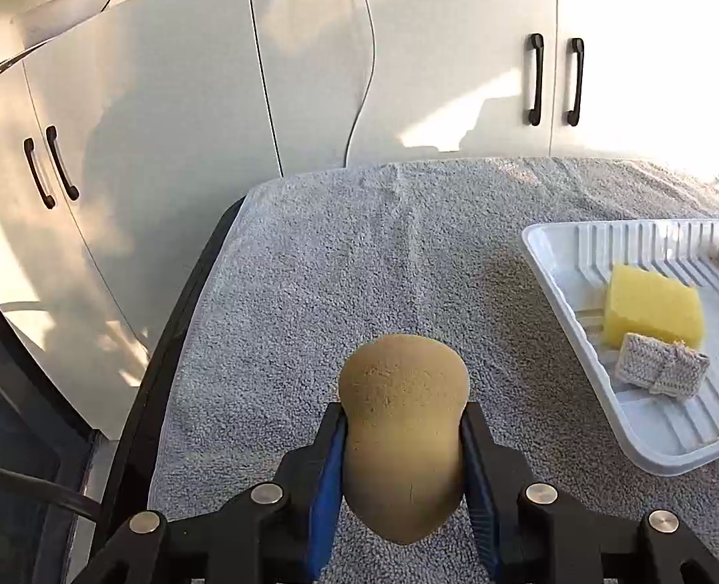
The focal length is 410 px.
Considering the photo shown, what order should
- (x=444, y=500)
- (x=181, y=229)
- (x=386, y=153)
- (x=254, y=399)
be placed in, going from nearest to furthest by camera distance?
(x=444, y=500)
(x=254, y=399)
(x=386, y=153)
(x=181, y=229)

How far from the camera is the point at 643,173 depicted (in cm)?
39.5

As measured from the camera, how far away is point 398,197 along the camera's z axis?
0.390 m

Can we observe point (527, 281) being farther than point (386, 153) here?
No

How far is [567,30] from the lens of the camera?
41.0 cm

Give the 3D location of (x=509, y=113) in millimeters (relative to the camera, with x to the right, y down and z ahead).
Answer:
(195, -244, 492)

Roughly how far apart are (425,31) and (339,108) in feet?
0.485

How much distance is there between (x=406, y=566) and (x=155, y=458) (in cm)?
14.9

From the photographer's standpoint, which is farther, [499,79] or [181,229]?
[181,229]

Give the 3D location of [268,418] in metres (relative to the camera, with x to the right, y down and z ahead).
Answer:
(-0.050, 0.066, 0.209)

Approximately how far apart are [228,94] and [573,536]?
0.554 metres

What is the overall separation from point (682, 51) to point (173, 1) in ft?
2.351

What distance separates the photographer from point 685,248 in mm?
265

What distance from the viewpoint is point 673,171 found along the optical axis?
0.406 meters

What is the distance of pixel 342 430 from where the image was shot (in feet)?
0.327

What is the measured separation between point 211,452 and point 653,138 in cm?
70.2

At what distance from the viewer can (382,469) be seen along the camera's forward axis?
0.295ft

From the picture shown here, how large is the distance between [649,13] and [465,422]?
2.080 feet

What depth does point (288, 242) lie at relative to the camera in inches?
13.82

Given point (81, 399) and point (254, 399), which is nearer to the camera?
point (254, 399)

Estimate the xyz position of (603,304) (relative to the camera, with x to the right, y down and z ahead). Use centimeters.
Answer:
(16.2, 0.7, 24.1)

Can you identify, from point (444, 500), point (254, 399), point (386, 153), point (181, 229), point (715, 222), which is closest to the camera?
point (444, 500)

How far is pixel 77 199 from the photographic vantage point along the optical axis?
0.546 metres
